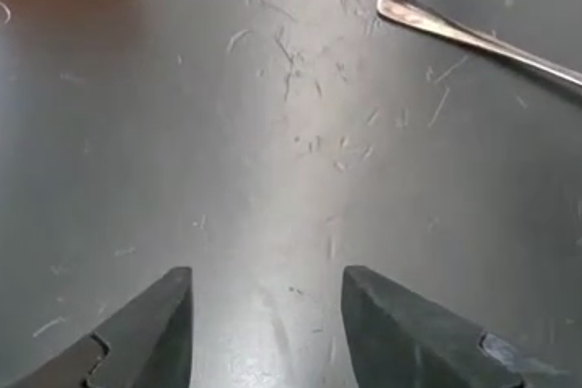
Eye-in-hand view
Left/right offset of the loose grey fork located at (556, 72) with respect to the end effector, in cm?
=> 13.3cm to the right.
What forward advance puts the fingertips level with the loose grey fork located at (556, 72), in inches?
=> Approx. 5.2in.
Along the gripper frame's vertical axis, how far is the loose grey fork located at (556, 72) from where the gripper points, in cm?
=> 3.0cm up.
